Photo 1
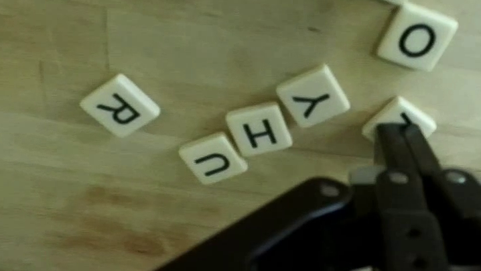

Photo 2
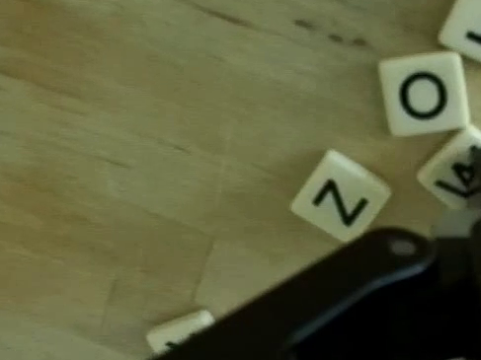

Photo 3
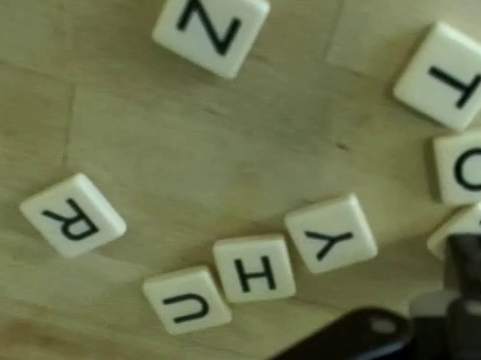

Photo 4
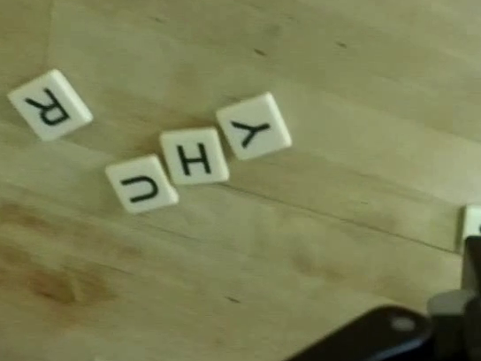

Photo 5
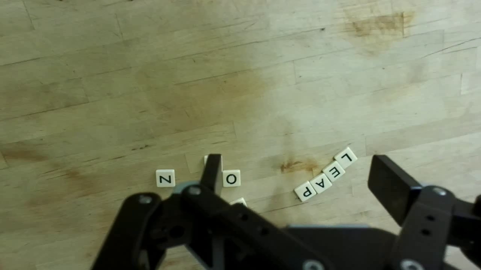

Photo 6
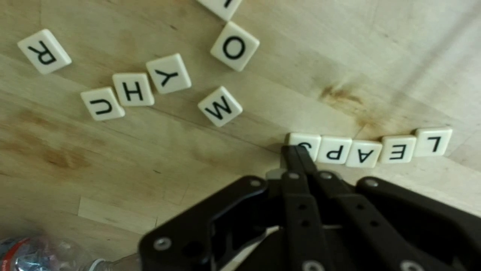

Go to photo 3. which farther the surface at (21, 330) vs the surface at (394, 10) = surface at (21, 330)
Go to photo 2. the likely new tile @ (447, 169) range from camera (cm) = 17.0
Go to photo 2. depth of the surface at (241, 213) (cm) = 18.8
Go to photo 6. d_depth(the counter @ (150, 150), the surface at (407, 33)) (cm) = 4.5
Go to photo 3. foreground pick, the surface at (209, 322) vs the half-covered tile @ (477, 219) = half-covered tile @ (477, 219)
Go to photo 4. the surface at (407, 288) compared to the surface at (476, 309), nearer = surface at (476, 309)
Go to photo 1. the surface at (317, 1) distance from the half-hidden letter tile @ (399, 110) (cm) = 4.7
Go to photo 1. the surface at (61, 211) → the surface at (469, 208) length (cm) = 16.1
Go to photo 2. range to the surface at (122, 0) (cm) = 17.0
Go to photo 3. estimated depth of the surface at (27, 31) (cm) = 15.5
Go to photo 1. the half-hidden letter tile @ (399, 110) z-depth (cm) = 15.9
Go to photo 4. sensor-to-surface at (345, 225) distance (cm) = 22.4
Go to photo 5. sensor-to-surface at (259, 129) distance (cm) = 28.3
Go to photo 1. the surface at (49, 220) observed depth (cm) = 21.5
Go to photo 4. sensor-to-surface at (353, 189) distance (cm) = 21.7
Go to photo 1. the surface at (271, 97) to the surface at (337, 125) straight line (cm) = 2.6
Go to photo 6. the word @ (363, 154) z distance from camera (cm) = 16.9
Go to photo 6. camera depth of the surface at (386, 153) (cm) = 16.8
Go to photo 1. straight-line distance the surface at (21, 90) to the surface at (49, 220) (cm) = 6.5
